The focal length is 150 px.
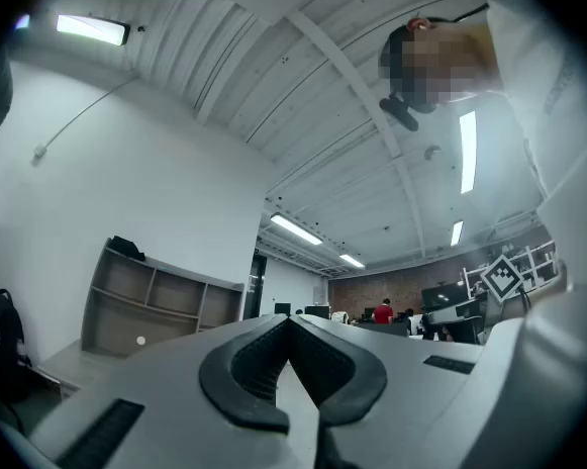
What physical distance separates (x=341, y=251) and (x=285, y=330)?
163.24 inches

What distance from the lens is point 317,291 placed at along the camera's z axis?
540.2 cm

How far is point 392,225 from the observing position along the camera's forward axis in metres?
2.936

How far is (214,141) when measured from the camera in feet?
4.216

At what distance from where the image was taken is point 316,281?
18.249ft

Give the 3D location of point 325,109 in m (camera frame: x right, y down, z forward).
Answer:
(0.333, -1.256, 1.274)

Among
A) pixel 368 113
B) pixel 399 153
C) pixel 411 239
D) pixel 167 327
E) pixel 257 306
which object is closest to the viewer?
pixel 167 327

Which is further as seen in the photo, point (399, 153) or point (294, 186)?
point (294, 186)

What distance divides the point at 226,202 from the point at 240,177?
0.358 m

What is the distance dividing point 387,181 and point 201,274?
249.9 cm

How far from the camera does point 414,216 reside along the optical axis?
2298 millimetres

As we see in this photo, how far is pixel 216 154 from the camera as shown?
49.84 inches

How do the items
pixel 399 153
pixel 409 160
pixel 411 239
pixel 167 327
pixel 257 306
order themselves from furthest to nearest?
pixel 257 306 → pixel 411 239 → pixel 409 160 → pixel 399 153 → pixel 167 327

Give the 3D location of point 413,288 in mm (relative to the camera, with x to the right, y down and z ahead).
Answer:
(3622, 1593, 3751)

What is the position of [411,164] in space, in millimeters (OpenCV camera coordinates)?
(1581, -945, 1654)

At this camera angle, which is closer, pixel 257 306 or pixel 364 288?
pixel 257 306

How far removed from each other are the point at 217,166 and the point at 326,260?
4.108 meters

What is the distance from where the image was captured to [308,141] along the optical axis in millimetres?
1611

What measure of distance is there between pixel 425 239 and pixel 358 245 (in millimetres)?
1824

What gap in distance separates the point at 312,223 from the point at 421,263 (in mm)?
3725

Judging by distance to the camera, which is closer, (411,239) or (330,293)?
(411,239)

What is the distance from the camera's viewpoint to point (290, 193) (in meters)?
2.410

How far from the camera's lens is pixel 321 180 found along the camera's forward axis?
6.980 feet
